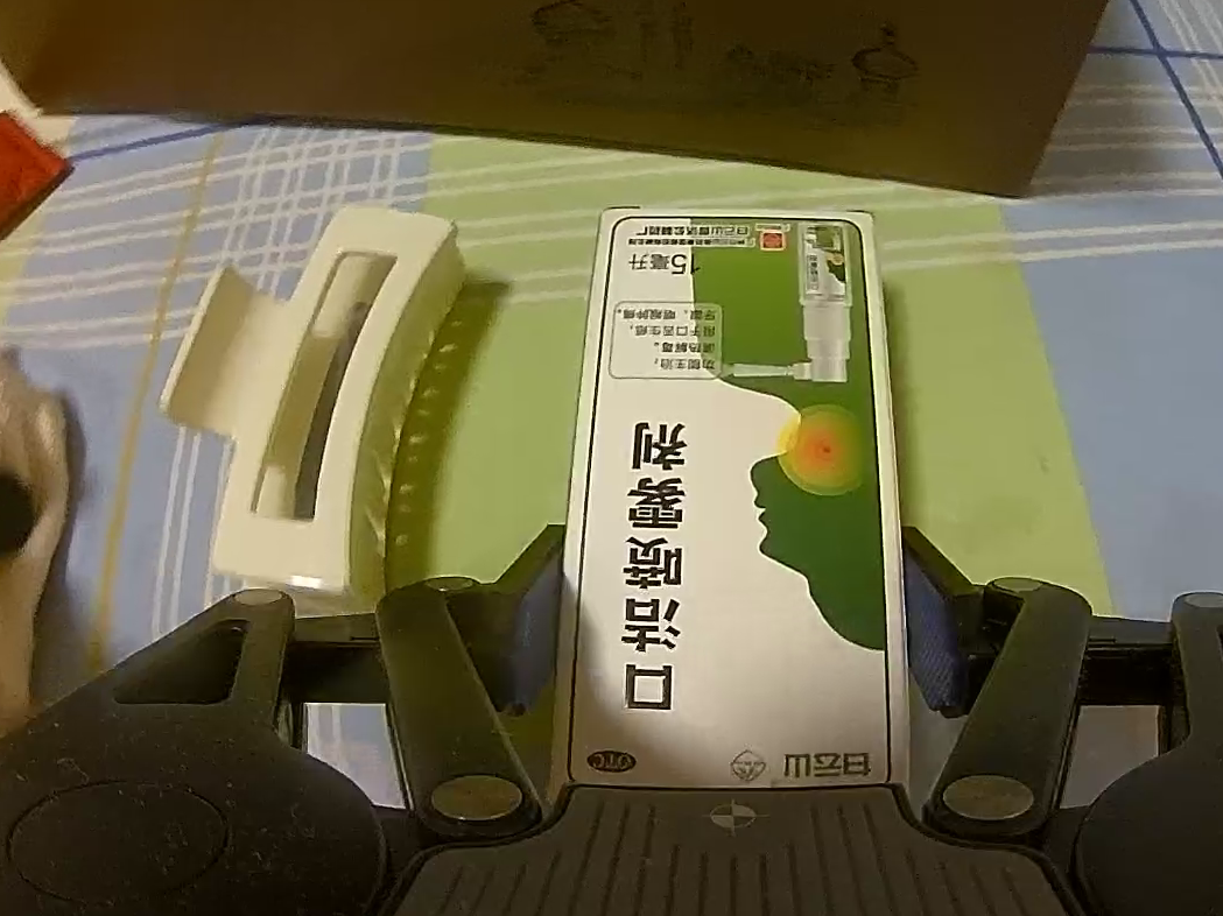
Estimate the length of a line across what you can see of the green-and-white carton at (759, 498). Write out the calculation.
Actual size: about 4.8 cm
Edges: (570, 498), (897, 498)
Size in pixels = 897 - 570 = 327 px
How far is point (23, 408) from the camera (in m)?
0.156
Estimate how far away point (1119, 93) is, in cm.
23.3
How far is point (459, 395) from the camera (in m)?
0.186
